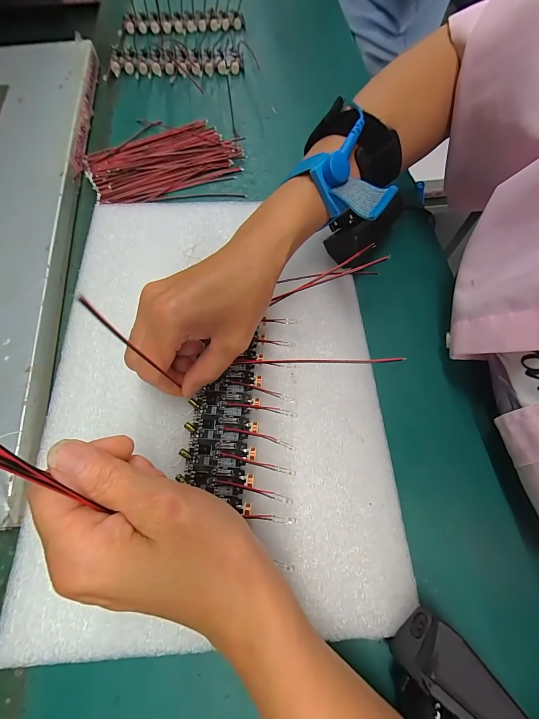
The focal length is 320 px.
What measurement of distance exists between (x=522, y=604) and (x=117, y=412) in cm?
26.4

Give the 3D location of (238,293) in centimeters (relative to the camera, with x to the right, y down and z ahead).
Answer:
(-1.7, -3.6, 17.1)

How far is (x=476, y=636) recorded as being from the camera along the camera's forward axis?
16.5cm

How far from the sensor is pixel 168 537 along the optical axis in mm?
113

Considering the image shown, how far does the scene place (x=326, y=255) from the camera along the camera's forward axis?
26.2 cm

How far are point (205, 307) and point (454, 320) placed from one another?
0.558ft

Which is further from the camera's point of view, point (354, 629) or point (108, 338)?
point (108, 338)

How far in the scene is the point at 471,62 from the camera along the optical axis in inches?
7.38

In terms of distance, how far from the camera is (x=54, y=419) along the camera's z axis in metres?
0.20

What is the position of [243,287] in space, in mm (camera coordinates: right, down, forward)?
(-14, -39, 172)

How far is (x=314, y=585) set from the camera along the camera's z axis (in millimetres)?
171

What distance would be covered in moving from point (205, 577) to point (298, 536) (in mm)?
79

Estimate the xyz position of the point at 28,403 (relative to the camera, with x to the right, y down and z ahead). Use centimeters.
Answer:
(-15.4, 2.8, 20.1)

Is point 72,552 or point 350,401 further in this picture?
point 350,401

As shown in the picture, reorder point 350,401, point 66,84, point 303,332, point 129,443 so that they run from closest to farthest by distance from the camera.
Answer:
point 129,443
point 350,401
point 303,332
point 66,84

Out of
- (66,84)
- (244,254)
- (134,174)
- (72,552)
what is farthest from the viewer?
(66,84)

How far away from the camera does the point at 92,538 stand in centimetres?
11.0

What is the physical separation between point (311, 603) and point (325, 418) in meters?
0.10

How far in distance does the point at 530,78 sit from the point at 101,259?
0.30 m

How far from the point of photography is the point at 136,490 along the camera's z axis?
12.1cm

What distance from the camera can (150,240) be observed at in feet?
0.88

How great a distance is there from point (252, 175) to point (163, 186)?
0.09 m

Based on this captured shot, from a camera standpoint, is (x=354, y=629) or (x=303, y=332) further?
(x=303, y=332)
